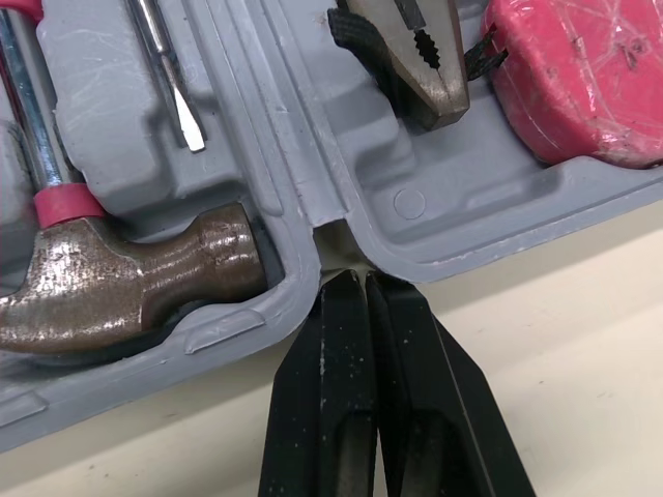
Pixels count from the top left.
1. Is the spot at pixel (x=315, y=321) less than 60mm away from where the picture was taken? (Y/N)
N
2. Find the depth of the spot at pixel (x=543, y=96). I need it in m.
0.094m
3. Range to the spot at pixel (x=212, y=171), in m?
0.090m
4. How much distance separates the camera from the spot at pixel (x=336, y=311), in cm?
8.2cm
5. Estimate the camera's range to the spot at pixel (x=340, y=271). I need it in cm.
10.2cm
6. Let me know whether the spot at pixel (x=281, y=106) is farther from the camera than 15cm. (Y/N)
N
